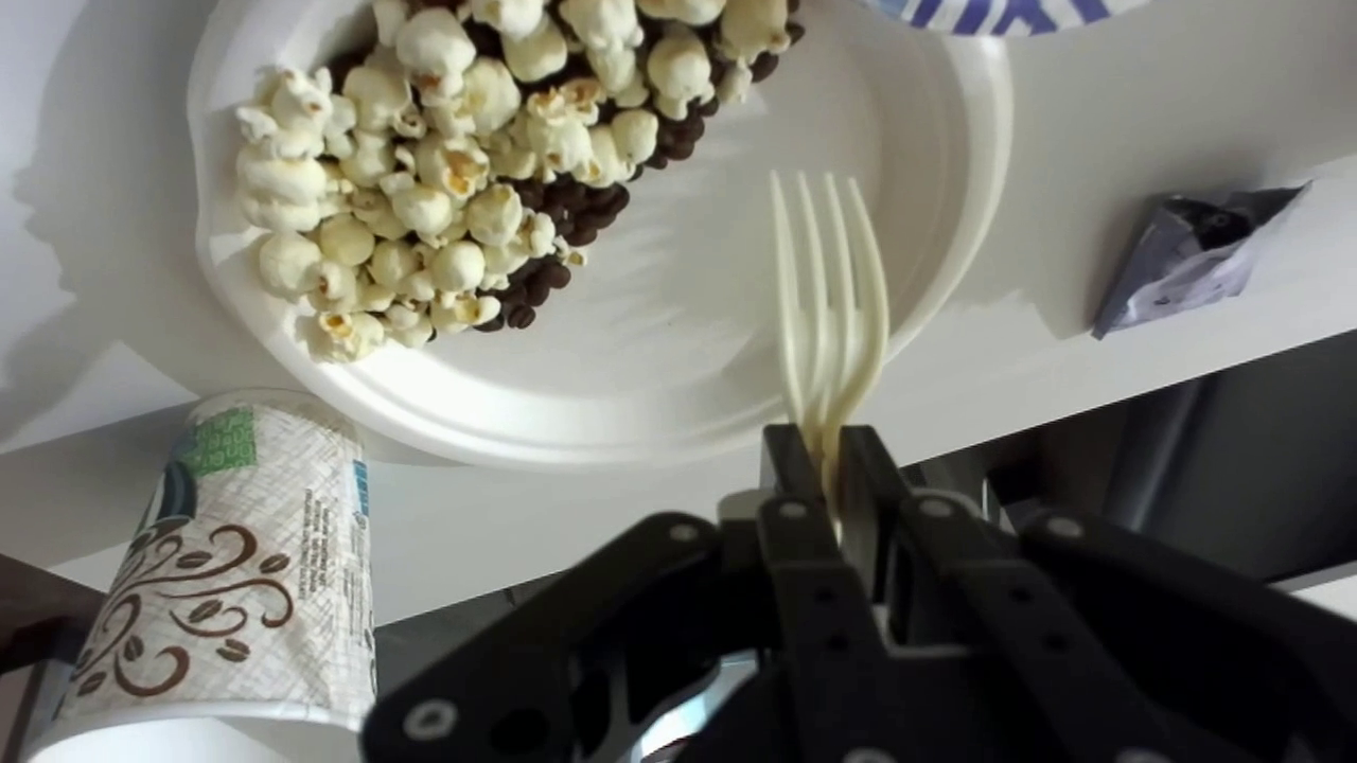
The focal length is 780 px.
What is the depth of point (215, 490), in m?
0.237
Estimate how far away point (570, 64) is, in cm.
18.3
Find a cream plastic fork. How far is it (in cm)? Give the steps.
Pixel: (831, 277)
Opposite edges: (779, 345), (886, 339)
Apparent size = sqrt((886 - 779)^2 + (345 - 339)^2) = 107 px
True size ≈ 2.3 cm
Distance from the camera = focal length * true size / apparent size = 780 * 2.3 / 107 = 16.8 cm
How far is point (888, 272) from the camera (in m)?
0.258
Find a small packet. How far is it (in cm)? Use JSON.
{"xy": [1190, 263], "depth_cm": 27.3}
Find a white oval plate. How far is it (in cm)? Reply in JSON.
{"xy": [633, 383], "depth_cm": 29.7}
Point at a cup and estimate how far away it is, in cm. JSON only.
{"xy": [224, 674], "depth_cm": 20.1}
